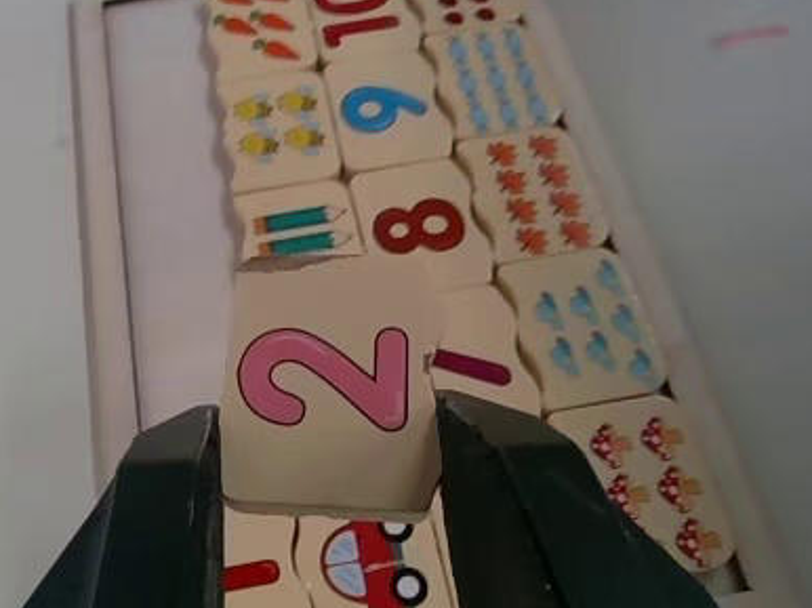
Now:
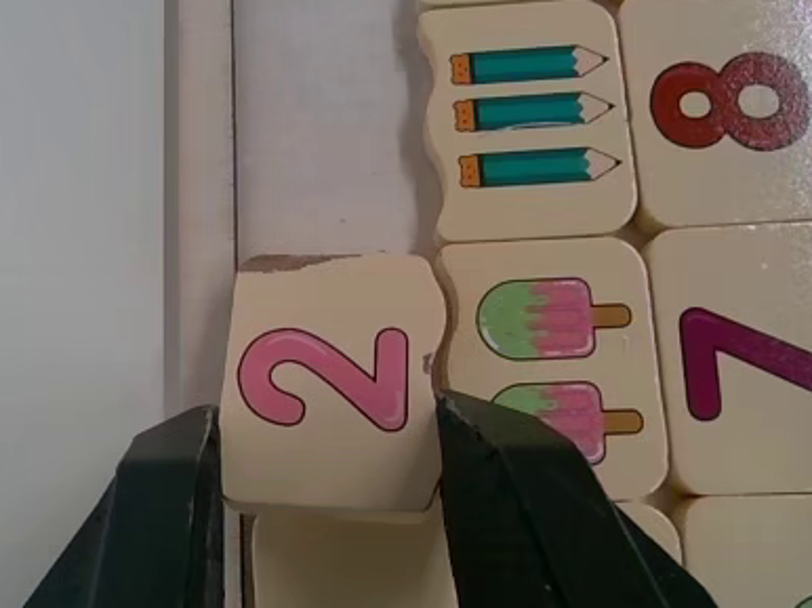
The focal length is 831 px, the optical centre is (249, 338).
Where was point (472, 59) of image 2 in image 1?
[266, 220]
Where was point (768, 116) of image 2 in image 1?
[442, 232]
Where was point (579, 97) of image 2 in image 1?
[331, 234]
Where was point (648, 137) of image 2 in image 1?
[375, 251]
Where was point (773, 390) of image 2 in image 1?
[464, 383]
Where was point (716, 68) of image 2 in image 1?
[408, 209]
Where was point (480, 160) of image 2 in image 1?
hidden
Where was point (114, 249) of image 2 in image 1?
[54, 356]
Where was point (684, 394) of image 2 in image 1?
hidden
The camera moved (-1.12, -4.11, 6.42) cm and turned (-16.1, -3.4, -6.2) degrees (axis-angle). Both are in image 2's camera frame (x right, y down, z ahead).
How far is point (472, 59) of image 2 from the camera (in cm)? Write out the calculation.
Same point in image 1: (266, 220)
Lens distortion: small
Corrected for the turn = (266, 220) rotated by (16.1, 3.4, 6.2) degrees = (346, -30)
Shift in x = 346 − 472 = -126 px
Pixels from centre = 346 − 249 = 97 px
Depth = (focal length × move right − pixels from centre × move ahead) ÷ shift = (831 × (-1.12) − 97 × 6.42) ÷ (-126) = (-930.72 − 622.74) ÷ (-126) = -1553.46 ÷ (-126) = 12.3 cm
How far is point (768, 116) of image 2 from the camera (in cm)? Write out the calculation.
Same point in image 1: (442, 232)
Lens distortion: too large to triangulate
Estimated depth ≈ 11.5 cm
